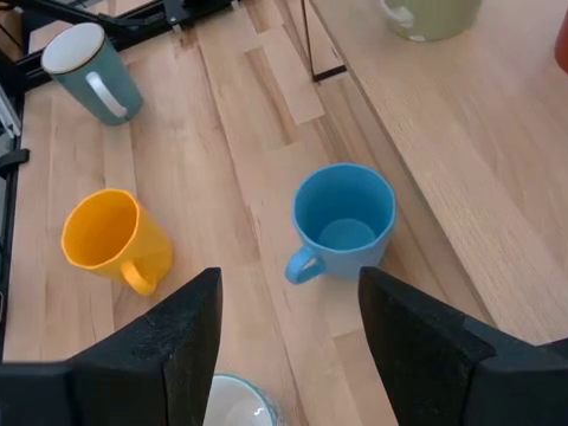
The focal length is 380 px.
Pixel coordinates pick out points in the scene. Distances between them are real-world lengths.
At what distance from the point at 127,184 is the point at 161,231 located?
0.428ft

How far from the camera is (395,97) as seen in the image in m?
0.315

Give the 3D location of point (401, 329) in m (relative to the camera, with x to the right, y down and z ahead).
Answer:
(0.025, 0.025, 0.082)

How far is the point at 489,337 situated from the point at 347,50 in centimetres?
32.8

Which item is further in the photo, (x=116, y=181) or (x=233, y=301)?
(x=116, y=181)

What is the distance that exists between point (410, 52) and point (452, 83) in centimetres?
4.9

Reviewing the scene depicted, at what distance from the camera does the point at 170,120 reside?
1.851 ft

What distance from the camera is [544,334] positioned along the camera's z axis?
0.219 meters

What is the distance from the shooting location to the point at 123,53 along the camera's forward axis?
0.664m

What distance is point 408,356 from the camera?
8.0cm

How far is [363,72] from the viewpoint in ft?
1.096

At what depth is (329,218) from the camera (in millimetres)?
412

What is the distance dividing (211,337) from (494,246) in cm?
21.5

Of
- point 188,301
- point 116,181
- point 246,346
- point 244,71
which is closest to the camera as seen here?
point 188,301

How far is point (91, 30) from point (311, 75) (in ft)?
1.006

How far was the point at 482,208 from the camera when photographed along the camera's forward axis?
0.258 m

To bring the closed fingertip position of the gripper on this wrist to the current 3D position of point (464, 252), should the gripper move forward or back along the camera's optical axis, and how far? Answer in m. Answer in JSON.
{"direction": "forward", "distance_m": 0.138}

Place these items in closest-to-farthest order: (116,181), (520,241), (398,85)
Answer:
(520,241)
(398,85)
(116,181)

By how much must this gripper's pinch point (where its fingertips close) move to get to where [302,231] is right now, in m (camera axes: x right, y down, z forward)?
(0.012, -0.004, 0.221)

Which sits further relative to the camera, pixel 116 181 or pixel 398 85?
pixel 116 181

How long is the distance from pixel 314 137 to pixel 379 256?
0.202 meters

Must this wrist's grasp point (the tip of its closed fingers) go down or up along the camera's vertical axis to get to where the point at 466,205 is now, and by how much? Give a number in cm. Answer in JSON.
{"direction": "up", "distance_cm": 2.5}

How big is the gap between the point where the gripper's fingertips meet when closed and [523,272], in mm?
188

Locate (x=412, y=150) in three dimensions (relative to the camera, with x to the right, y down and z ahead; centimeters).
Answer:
(9.3, -4.5, 28.9)

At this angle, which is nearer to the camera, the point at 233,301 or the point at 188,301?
the point at 188,301

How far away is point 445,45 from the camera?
1.079 ft

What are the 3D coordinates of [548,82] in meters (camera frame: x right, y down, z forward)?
(0.192, -0.095, 0.293)
